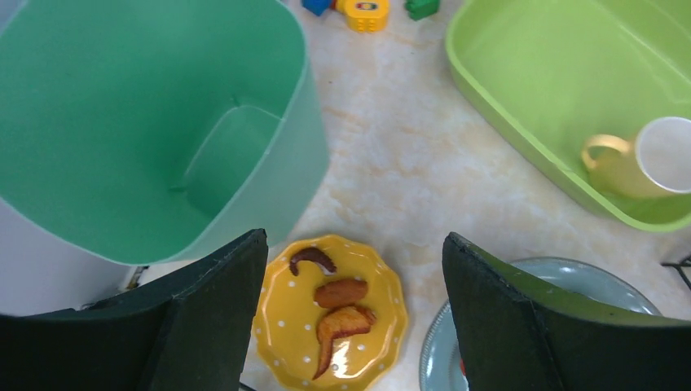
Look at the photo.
[request] Camera's-eye view: which sideways move, right or left, would carry the gripper clear of the yellow cup at x=639, y=169?
[reply] Left
[request] Which half of the photo, left or right, would you crop off to get rid of the yellow cup at x=639, y=169?
[reply] Right
